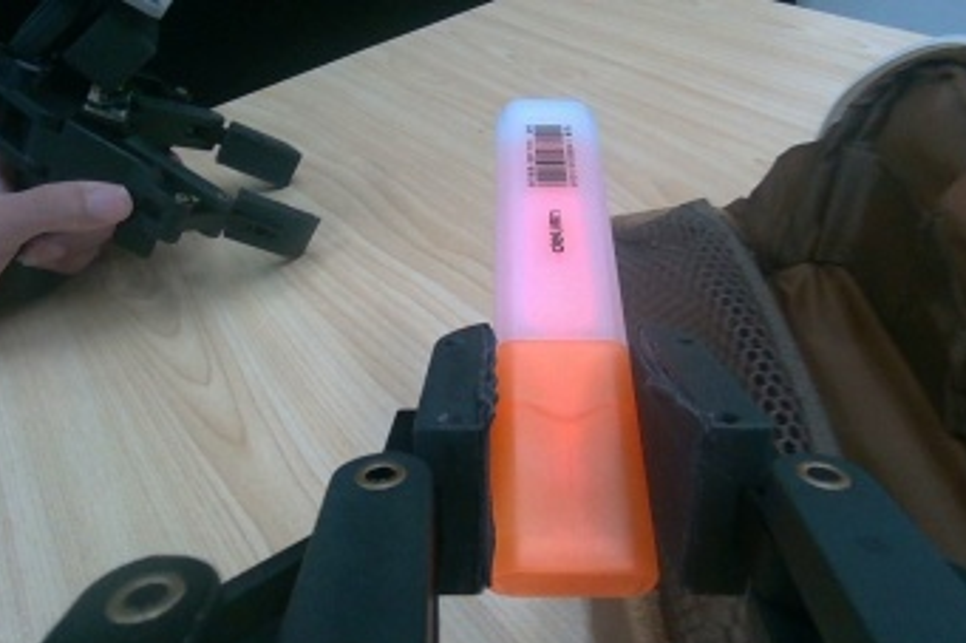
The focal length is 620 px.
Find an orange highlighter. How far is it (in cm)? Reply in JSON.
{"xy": [567, 468], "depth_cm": 8.7}
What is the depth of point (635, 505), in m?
0.085
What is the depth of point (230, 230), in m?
0.281
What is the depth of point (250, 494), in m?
0.215
